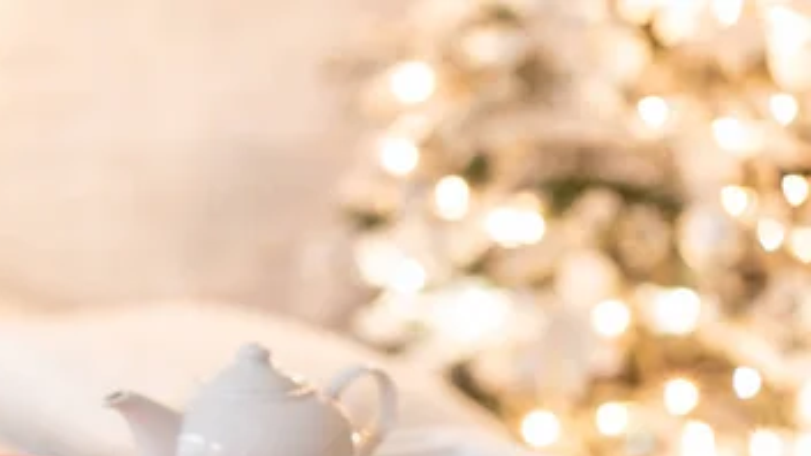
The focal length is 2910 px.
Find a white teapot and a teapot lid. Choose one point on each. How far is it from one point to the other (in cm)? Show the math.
White teapot: at (261, 434), depth ≈ 174.7 cm
Teapot lid: at (254, 376), depth ≈ 177.2 cm
Difference in the image plane ≈ 3.5 cm
Depth difference = 177.2 - 174.7 = 2.5 cm
Straight-line distance = √(difference in the image plane² + depth difference²) = √(3.5² + 2.5²) = 4.3 cm
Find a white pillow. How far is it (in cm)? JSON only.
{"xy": [148, 362], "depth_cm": 250.9}
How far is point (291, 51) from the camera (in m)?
3.31
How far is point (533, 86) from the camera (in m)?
3.07
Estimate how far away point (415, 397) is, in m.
2.46
